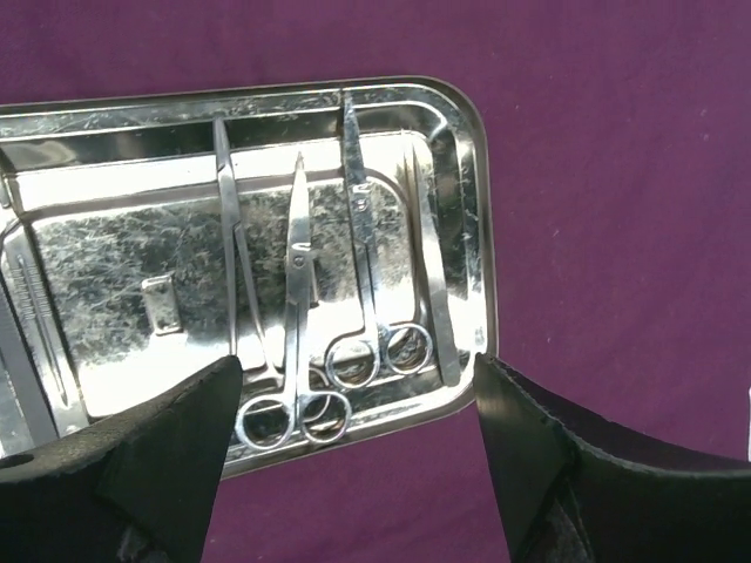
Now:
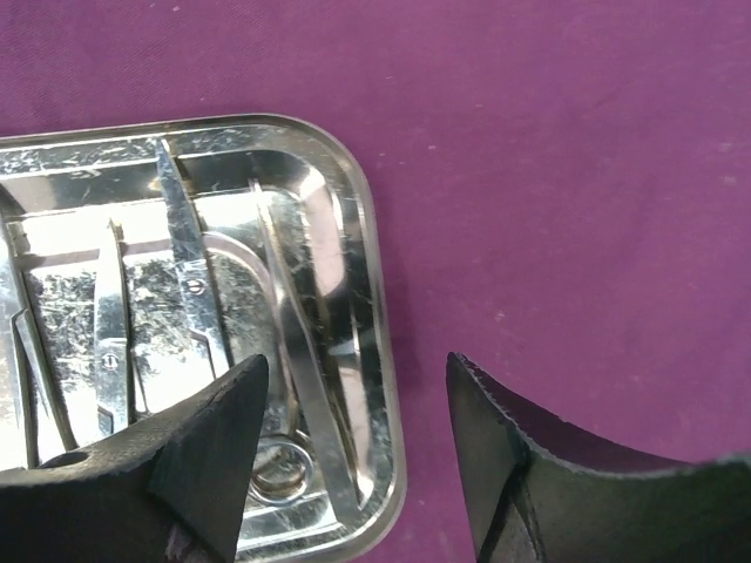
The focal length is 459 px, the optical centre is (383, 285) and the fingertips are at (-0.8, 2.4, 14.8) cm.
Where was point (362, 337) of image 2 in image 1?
[469, 245]
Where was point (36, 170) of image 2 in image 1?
[254, 113]
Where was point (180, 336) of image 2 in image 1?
[344, 243]
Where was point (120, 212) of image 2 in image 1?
[306, 148]
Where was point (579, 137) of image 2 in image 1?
[612, 102]
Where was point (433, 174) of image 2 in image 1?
[518, 126]
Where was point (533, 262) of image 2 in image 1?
[578, 193]
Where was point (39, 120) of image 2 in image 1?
[255, 75]
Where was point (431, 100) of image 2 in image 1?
[518, 71]
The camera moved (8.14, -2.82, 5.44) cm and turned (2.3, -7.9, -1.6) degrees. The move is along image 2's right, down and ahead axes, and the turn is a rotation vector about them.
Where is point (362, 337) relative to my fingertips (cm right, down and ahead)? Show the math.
In image 1: (469, 245)
Lens distortion: small
Corrected for the turn = (469, 245) rotated by (-2.3, 7.9, 1.6) degrees = (537, 266)
Disparity in x = 537 − 362 = 175 px
Pixels from centre = 537 − 383 = 154 px
Depth = (focal length × move right − pixels from centre × move ahead) / disparity = (459 × 8.14 − 154 × 5.44) / 175 = (3736.26 − 837.76) / 175 = 2898.5 / 175 = 16.6 cm
Right of the camera = (x − centre x) × depth / focal length = (362 − 383) × 16.6 / 459 = -0.8 cm
Down from the camera = (y − centre y) × depth / focal length = (337 − 285) × 16.6 / 459 = 1.9 cm
Offset = (right, down, depth) − fingertips = (-0.8, 1.9, 16.6) − (-0.8, 2.4, 14.8) = (0.0, -0.5, 1.8) cm
Between the fingers? no
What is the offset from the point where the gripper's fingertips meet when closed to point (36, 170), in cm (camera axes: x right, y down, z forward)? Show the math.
In image 1: (254, 113)
Lens distortion: small
Corrected for the turn = (254, 113) rotated by (-2.3, 7.9, 1.6) degrees = (326, 136)
Disparity in x = 326 − 36 = 290 px
Pixels from centre = 326 − 383 = -57 px
Depth = (focal length × move right − pixels from centre × move ahead) / disparity = (459 × 8.14 − (-57) × 5.44) / 290 = (3736.26 − (-310.08)) / 290 = 4046.34 / 290 = 14.0 cm
Right of the camera = (x − centre x) × depth / focal length = (36 − 383) × 14.0 / 459 = -10.6 cm
Down from the camera = (y − centre y) × depth / focal length = (170 − 285) × 14.0 / 459 = -3.5 cm
Offset = (right, down, depth) − fingertips = (-10.6, -3.5, 14.0) − (-0.8, 2.4, 14.8) = (-9.8, -5.9, -0.8) cm
Between the fingers? no
